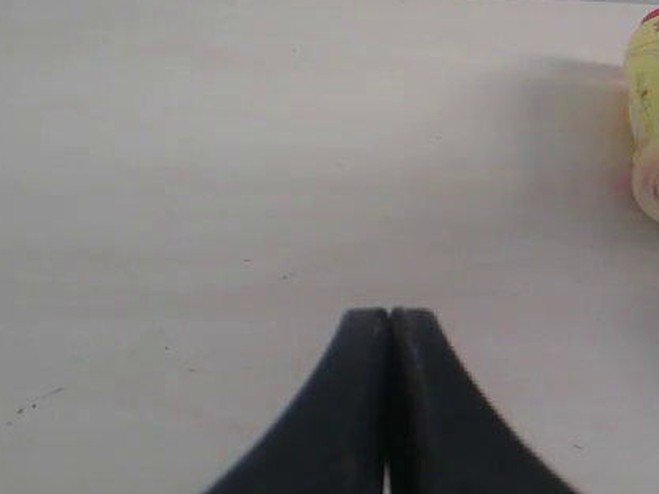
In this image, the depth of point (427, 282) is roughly 372 millimeters.
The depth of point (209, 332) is 347 millimeters.
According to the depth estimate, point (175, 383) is 327 millimeters from the camera.
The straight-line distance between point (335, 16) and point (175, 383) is 351 millimeters.
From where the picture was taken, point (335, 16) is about 582 millimeters away.
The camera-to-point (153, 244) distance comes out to 387 millimeters.
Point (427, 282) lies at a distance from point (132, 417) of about 142 millimeters.
